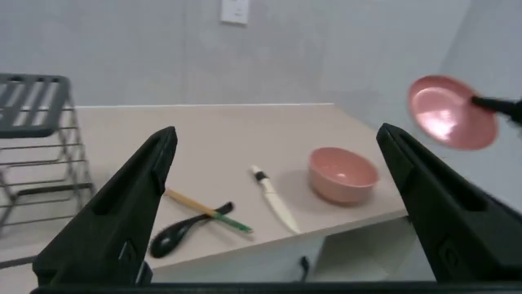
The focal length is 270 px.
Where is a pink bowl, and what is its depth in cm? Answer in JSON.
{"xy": [342, 172], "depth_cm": 61.9}
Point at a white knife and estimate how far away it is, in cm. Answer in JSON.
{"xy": [273, 198], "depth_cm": 52.5}
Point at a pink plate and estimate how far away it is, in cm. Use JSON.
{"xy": [451, 112], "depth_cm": 51.4}
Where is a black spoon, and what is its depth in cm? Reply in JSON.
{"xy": [181, 233], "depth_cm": 40.3}
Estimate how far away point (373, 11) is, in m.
0.973
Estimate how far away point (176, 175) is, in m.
0.560
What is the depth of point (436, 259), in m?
0.088
